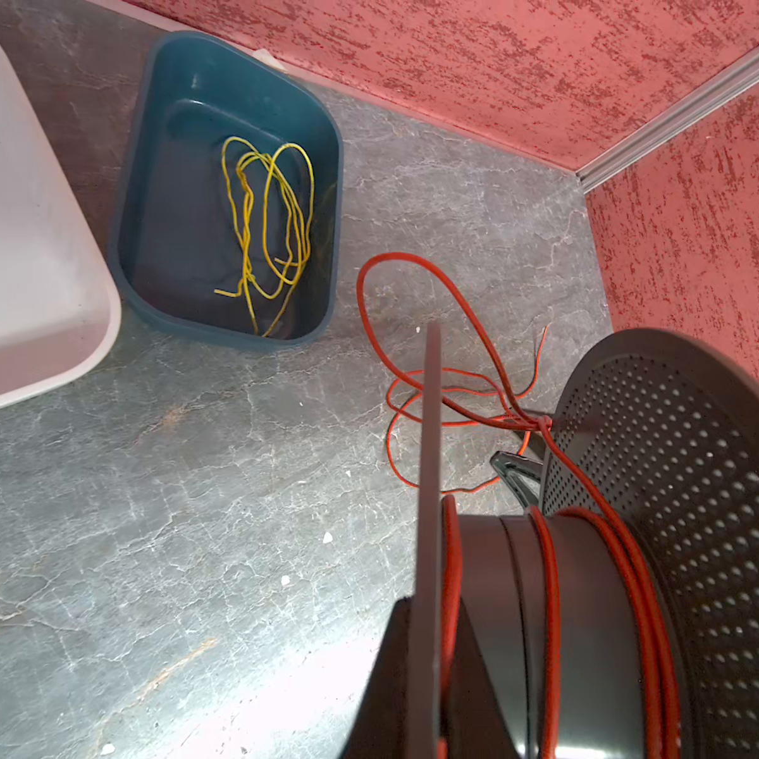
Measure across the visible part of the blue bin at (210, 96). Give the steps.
Real size ≈ 24.8 cm
Edges: (208, 341), (260, 63)
Apparent size = √((260 − 208)² + (341 − 63)²) = 283 px
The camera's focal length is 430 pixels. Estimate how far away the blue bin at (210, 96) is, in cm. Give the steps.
Depth = focal length × real size / apparent size = 430 × 24.8 / 283 = 37.7 cm
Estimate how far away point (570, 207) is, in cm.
78.6
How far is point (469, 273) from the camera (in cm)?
59.2
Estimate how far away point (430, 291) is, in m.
0.542
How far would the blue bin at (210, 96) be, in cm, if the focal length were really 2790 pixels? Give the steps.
Depth = focal length × real size / apparent size = 2790 × 24.8 / 283 = 244.5 cm
